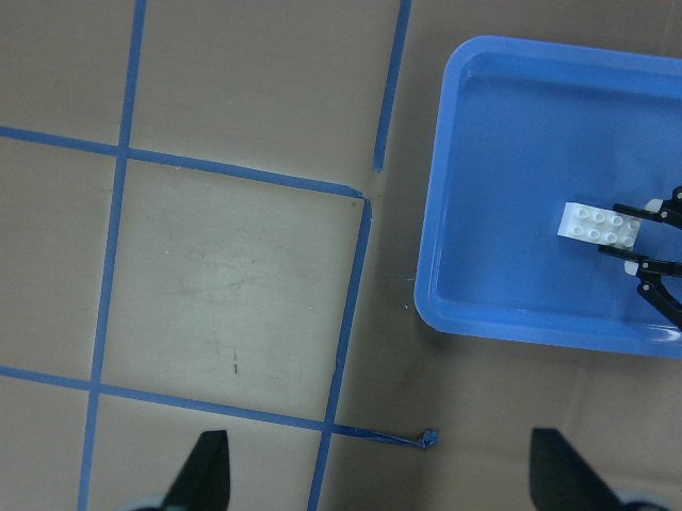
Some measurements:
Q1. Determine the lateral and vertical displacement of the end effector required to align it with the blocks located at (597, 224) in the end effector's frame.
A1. right 22.1 cm, up 5.7 cm

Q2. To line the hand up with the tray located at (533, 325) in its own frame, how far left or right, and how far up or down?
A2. right 16.7 cm, down 3.9 cm

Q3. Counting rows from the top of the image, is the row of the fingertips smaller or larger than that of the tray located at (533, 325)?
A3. larger

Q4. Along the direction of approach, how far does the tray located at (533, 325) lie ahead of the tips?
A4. 30.3 cm

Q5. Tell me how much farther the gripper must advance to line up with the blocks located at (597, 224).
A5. 30.1 cm

